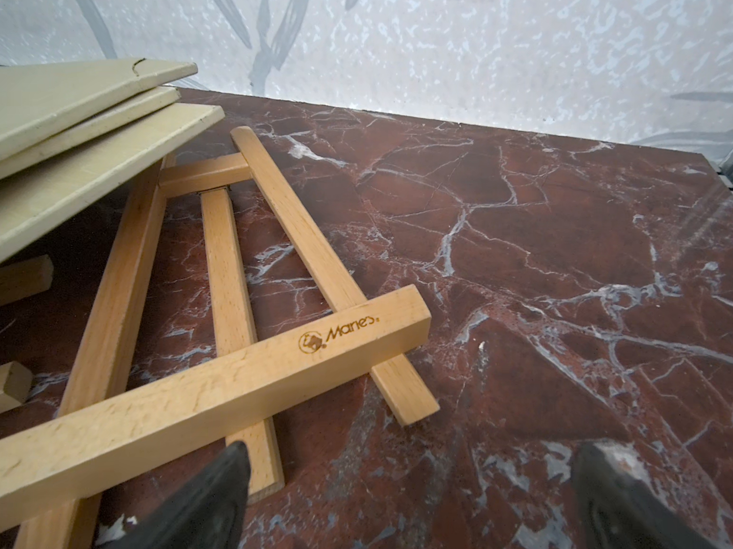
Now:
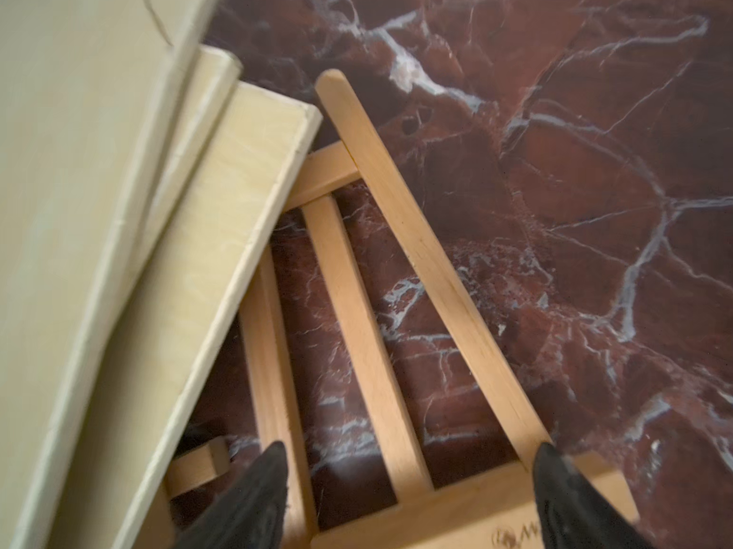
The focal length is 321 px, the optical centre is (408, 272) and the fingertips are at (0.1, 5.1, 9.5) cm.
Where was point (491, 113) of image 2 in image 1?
[352, 167]
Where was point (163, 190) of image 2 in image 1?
[96, 121]
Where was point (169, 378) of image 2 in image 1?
[29, 210]
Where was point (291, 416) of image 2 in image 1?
[129, 319]
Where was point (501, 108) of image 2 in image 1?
[358, 166]
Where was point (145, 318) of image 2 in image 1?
[30, 184]
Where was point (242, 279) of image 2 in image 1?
[131, 164]
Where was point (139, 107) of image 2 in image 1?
[102, 89]
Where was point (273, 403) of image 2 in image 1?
[114, 300]
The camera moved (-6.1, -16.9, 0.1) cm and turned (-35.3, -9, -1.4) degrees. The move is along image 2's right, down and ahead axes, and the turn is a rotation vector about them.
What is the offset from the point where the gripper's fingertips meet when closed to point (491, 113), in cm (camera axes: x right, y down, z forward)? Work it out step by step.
In image 1: (352, 167)
Lens distortion: small
Corrected for the turn = (352, 167) rotated by (35.3, 9, 1.4) degrees = (395, -156)
Disparity in y = -156 - 113 = -269 px
Pixels from centre = -156 - 272 = -428 px
Depth = (focal length * move down - pixels from centre * move ahead) / disparity = (321 * (-16.9) - (-428) * 0.1) / (-269) = (-5424.9 - (-42.8)) / (-269) = -5382.1 / (-269) = 20.0 cm
Right of the camera ~ 5.2 cm
Down from the camera ~ -9.3 cm
From the fingertips = (right, down, depth) - fingertips = (5.2, -9.3, 20.0) - (0.1, 5.1, 9.5) = (5.1, -14.4, 10.5) cm
Between the fingers? no
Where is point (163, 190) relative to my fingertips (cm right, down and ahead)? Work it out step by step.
In image 1: (96, 121)
Lens distortion: small
Corrected for the turn = (96, 121) rotated by (35.3, 9, 1.4) degrees = (16, -220)
Disparity in y = -220 - 190 = -410 px
Pixels from centre = -220 - 272 = -492 px
Depth = (focal length * move down - pixels from centre * move ahead) / disparity = (321 * (-16.9) - (-492) * 0.1) / (-410) = (-5424.9 - (-49.2)) / (-410) = -5375.7 / (-410) = 13.1 cm
Right of the camera ~ -10.0 cm
Down from the camera ~ -3.1 cm
From the fingertips = (right, down, depth) - fingertips = (-10.0, -3.1, 13.1) - (0.1, 5.1, 9.5) = (-10.1, -8.2, 3.6) cm
Between the fingers? no
